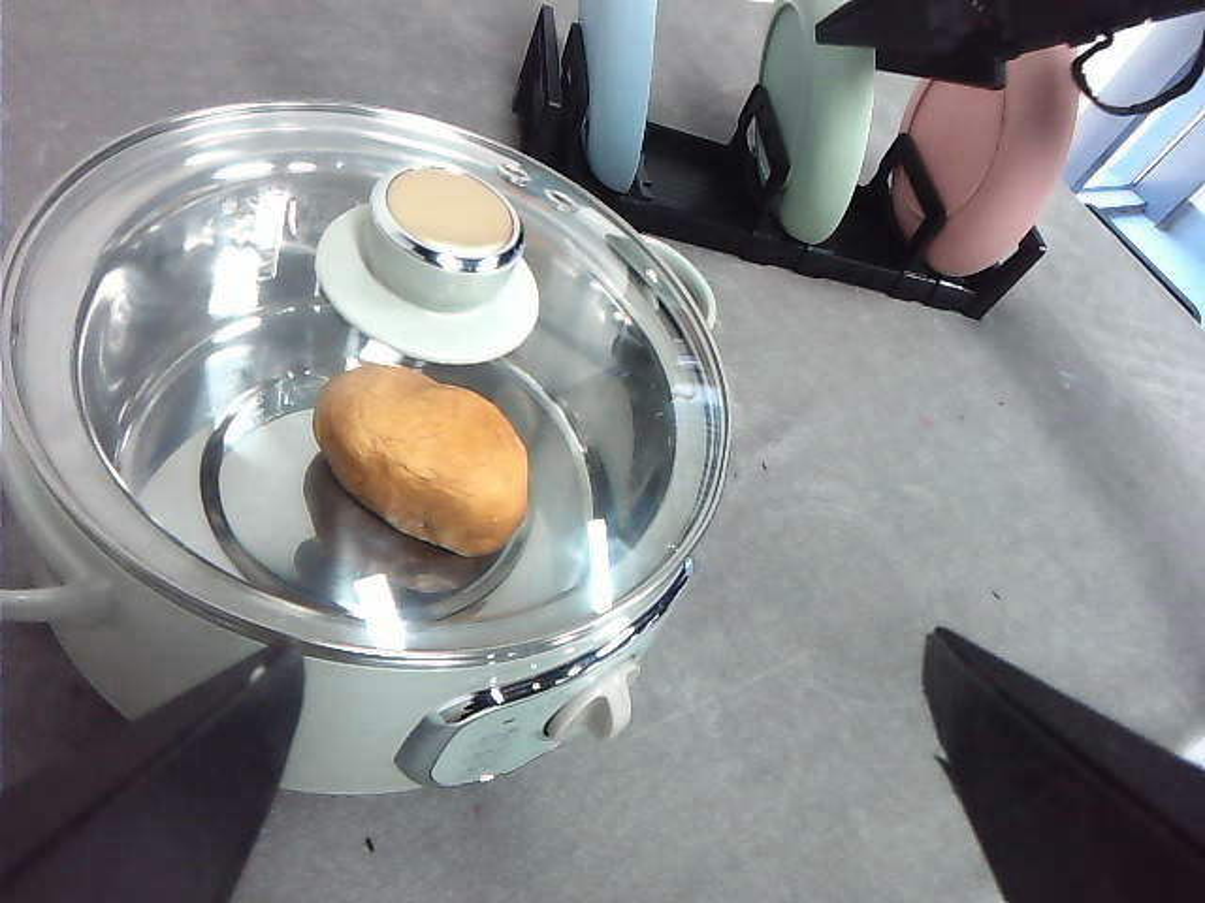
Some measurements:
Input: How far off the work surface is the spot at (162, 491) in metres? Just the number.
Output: 0.051
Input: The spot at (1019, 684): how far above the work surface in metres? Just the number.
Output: 0.295
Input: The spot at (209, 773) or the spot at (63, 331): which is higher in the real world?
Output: spot at (209, 773)
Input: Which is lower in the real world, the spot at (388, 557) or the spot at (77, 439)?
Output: spot at (388, 557)
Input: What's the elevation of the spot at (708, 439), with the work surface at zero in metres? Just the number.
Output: 0.135
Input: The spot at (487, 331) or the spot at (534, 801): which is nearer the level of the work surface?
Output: spot at (534, 801)
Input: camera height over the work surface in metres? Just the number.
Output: 0.362
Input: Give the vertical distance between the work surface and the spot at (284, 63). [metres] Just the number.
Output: 0.000
